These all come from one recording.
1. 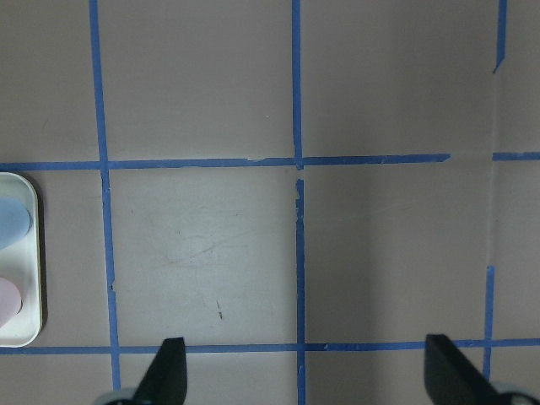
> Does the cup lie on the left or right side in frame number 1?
left
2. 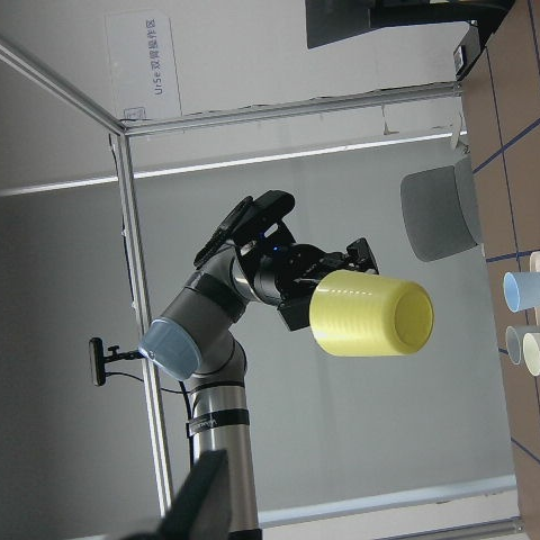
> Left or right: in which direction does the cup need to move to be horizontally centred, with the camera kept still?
left
